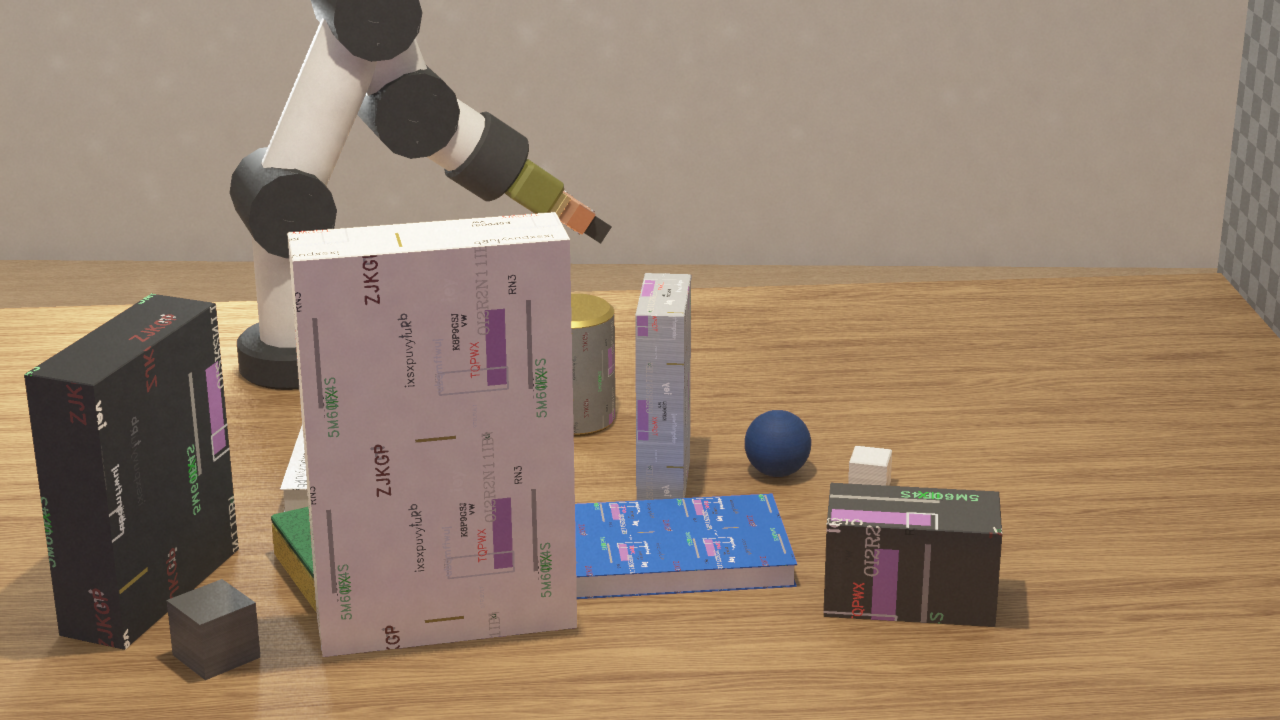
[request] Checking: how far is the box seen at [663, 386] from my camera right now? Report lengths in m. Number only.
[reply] 1.66
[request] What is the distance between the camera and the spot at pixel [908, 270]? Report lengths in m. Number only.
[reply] 4.78
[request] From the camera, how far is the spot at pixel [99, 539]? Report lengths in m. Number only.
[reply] 1.47
